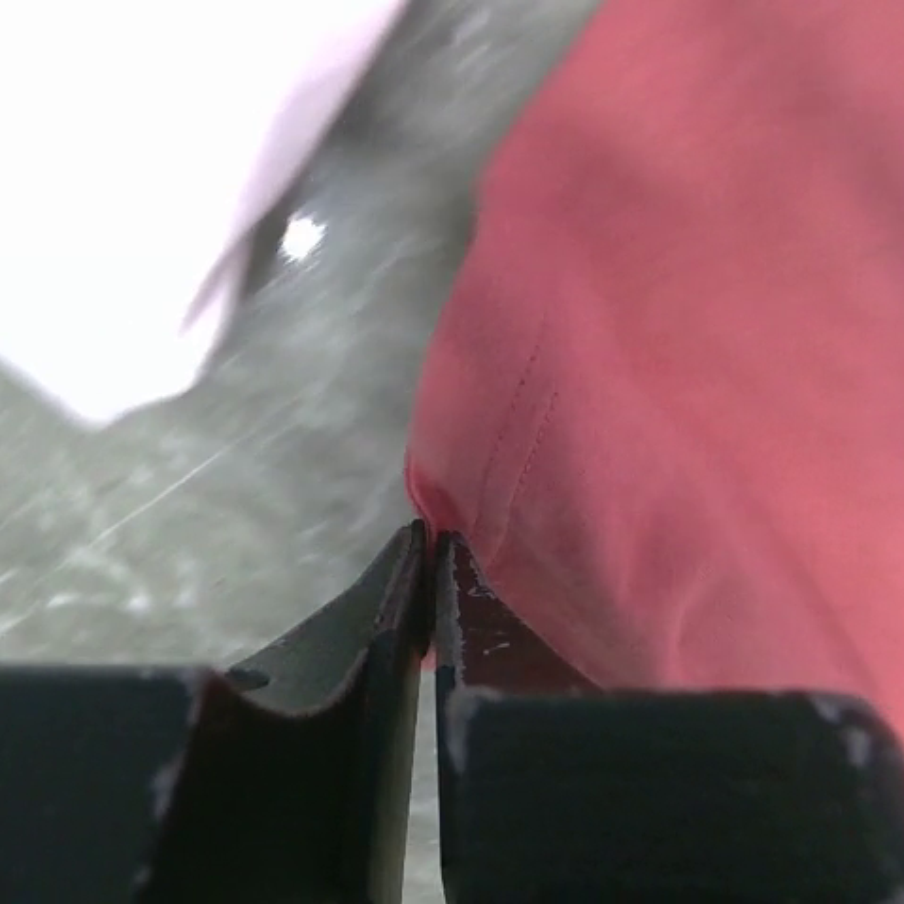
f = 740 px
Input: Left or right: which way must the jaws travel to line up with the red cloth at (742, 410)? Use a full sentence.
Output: To grasp the red cloth at (742, 410), the jaws have to slide right.
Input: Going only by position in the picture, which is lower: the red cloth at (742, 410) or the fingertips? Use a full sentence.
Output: The fingertips are lower in the picture.
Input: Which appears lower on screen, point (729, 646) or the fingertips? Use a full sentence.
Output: Point (729, 646) is lower in the 2D image.
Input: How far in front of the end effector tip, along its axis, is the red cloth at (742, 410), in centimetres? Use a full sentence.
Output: The forward distance from the fingertips along the gripper's pointing direction to the red cloth at (742, 410) is 2.8 centimetres.
